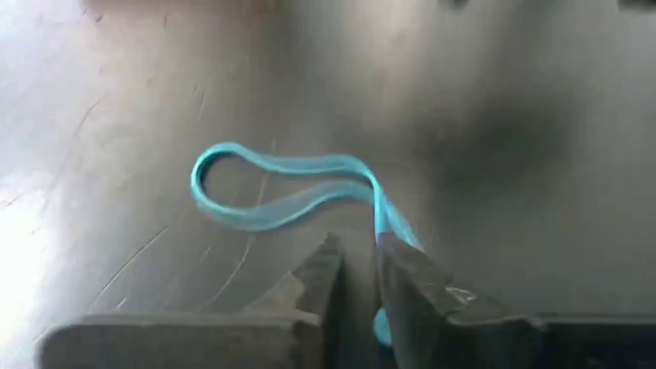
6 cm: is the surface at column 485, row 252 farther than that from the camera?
yes
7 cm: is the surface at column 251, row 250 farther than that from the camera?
yes
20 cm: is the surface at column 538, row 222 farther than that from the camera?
no
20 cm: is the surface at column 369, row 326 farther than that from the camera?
no
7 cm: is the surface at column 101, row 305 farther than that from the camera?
yes
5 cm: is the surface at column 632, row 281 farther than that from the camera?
yes
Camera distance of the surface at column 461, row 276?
11.3 cm
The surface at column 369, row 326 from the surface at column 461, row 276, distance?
3.6 cm
